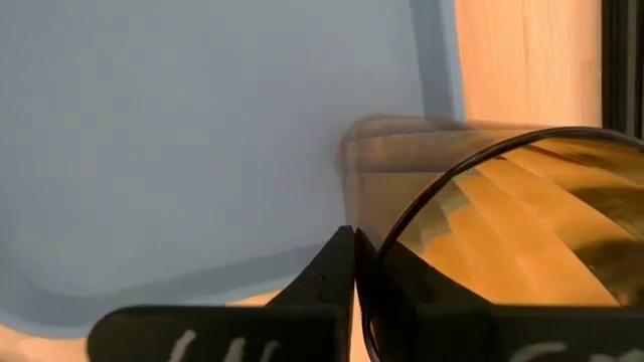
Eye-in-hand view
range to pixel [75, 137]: 0.206m
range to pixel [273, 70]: 0.216m
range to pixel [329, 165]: 0.235m
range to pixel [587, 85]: 0.254m
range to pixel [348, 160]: 0.234m
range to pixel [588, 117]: 0.260m
